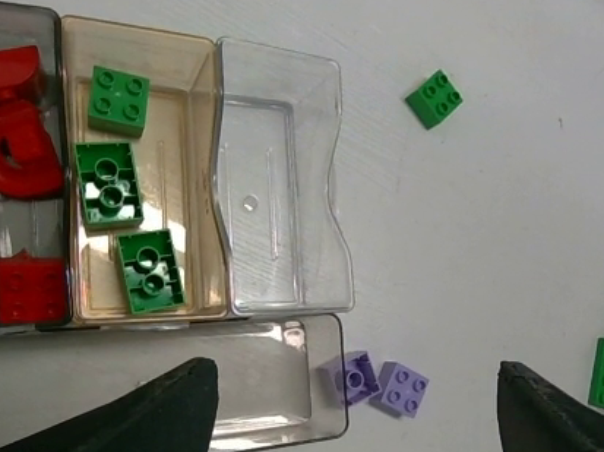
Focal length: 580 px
1. Scanning upward from the bottom edge of the image, which of the green lego at x=117, y=106 or the green brick at x=146, y=252 do you hit last?
The green lego.
2. Which vertical edge of the picture, right or left, is nearest to the green lego at x=117, y=106?
Left.
3. Which side of the green lego at x=117, y=106 is its far side from the gripper, left or right, as the camera sees it?
Left.
